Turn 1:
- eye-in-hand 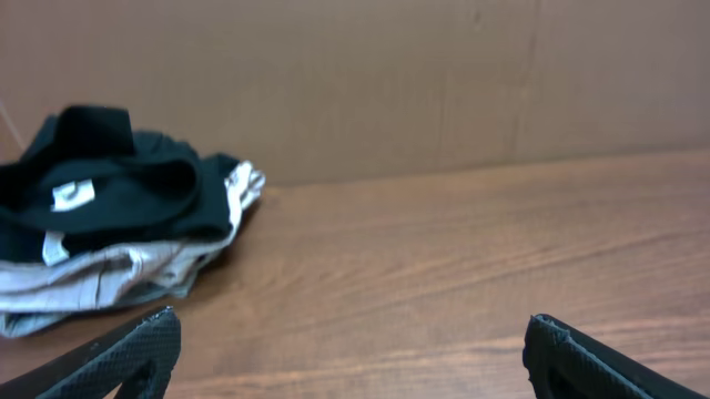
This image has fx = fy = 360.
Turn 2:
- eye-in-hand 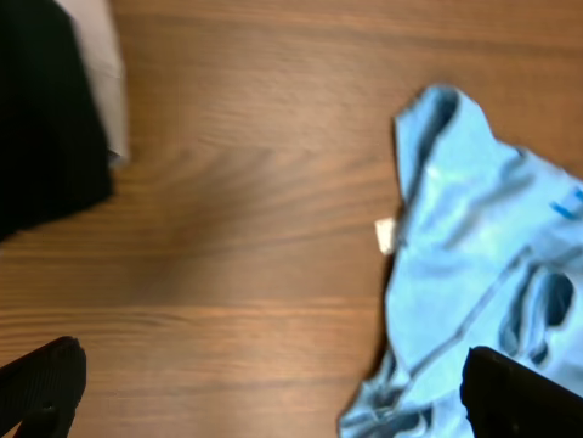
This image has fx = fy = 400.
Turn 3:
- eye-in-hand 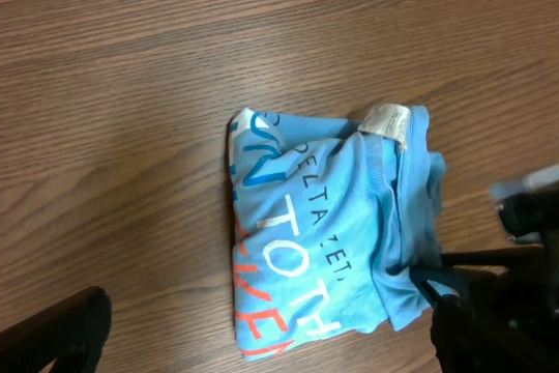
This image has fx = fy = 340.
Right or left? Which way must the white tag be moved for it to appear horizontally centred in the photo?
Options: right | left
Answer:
left
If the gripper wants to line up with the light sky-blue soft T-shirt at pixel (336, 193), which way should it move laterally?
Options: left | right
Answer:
right
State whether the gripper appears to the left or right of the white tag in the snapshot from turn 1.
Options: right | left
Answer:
right
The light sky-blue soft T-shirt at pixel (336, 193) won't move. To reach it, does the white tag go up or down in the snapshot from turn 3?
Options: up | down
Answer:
down
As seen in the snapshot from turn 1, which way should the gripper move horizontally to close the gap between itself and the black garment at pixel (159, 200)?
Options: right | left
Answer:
left
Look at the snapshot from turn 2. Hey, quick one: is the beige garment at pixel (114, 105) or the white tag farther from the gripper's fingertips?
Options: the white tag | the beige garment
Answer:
the white tag
